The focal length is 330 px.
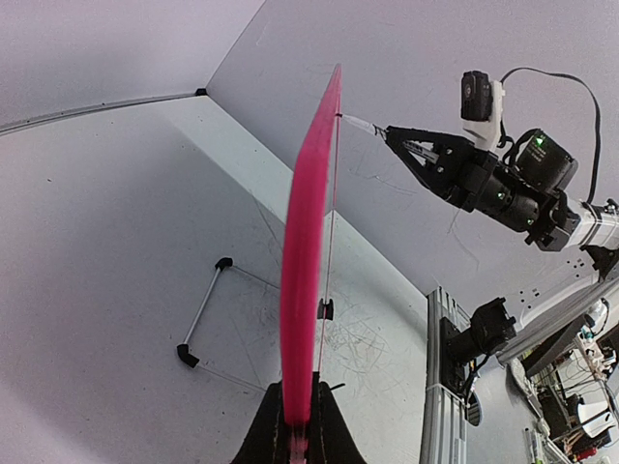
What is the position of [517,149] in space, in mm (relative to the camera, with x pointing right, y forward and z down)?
(247, 313, -87)

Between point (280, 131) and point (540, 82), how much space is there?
0.58 meters

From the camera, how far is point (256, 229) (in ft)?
1.63

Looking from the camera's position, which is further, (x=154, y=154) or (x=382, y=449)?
(x=154, y=154)

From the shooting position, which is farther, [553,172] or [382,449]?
[382,449]

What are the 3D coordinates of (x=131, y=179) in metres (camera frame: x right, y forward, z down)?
(-0.223, 0.390, -0.061)

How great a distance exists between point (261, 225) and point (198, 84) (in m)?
0.42

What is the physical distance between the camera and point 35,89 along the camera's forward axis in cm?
31.8

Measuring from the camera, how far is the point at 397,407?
0.42 metres

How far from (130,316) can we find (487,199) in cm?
38.4

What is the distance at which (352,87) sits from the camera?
637 mm

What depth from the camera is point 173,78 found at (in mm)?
600

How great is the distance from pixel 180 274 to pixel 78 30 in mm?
355

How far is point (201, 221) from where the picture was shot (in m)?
0.43

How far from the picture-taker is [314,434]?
0.07m

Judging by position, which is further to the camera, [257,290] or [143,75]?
[143,75]

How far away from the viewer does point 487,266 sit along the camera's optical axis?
686 millimetres

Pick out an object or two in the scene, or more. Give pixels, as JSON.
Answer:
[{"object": "wire stand", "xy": [201, 313]}]
